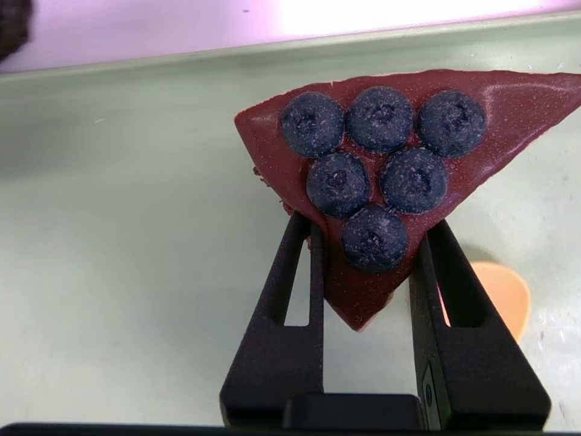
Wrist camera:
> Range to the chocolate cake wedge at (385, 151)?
approx. 3.3 inches
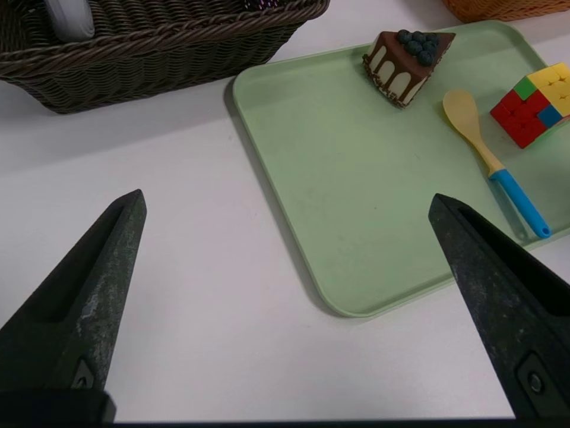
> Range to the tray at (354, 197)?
approx. 14.4 inches
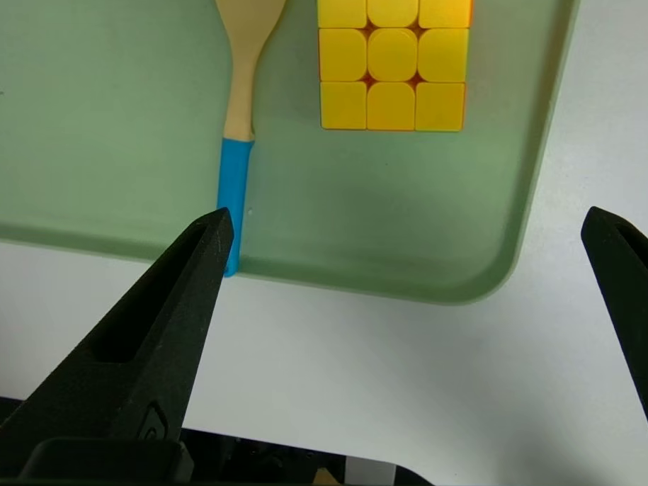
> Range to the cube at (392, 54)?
approx. 6.6 inches
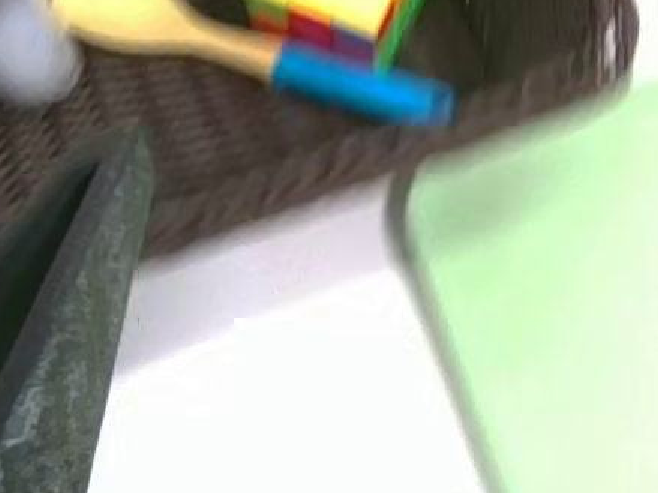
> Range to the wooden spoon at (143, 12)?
approx. 16.8 inches
